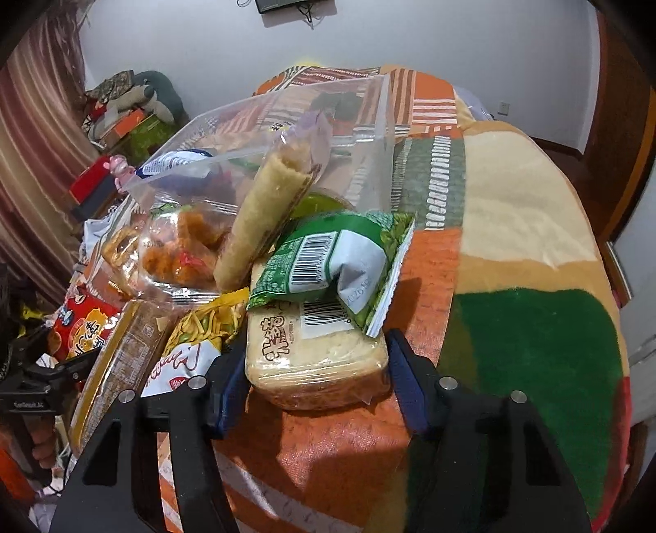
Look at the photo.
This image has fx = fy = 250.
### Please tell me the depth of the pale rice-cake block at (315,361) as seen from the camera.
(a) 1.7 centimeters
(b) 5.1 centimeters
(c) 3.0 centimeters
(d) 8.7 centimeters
(d)

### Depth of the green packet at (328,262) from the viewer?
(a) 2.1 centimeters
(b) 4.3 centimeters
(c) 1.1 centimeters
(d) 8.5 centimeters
(d)

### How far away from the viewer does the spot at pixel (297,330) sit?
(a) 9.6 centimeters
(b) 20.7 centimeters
(a)

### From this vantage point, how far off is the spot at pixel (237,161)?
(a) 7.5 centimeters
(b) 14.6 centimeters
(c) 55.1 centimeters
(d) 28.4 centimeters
(b)

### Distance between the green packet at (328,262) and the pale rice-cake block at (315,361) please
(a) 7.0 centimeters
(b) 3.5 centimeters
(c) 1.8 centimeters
(b)

